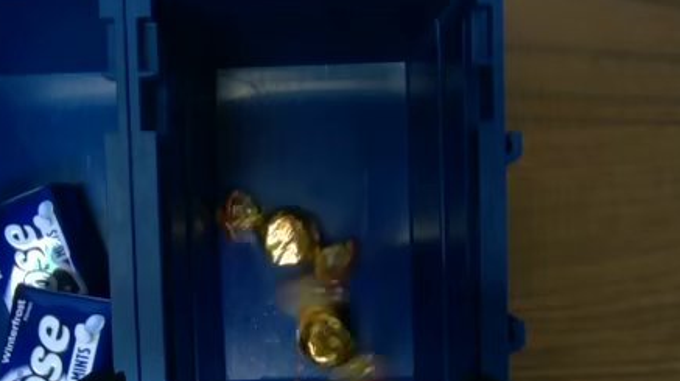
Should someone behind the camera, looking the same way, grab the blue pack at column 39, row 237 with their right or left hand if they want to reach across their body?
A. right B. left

A

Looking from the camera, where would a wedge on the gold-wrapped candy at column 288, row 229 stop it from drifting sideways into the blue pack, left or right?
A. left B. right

A

